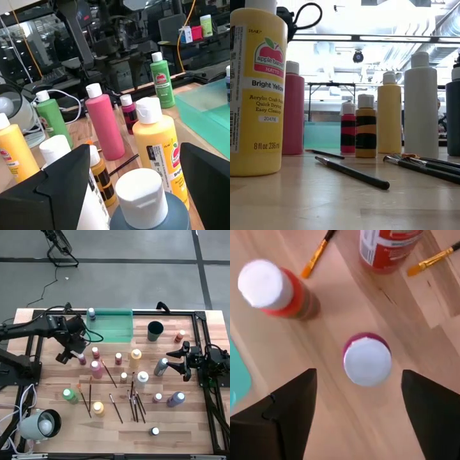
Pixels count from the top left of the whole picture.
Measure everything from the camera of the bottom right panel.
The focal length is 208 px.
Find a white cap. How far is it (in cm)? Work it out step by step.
Location: (367, 359)
Edge pixels: (343, 359), (391, 359)
Size in the image = 391 - 343 = 48 px
True size ~ 2.7 cm
Depth = focal length * true size / size in the image = 208 * 2.7 / 48 = 11.7 cm
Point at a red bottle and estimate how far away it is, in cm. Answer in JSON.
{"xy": [275, 289], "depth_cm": 11.7}
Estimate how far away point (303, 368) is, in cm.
21.8
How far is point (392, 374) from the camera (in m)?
0.212
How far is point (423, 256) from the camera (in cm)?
20.4
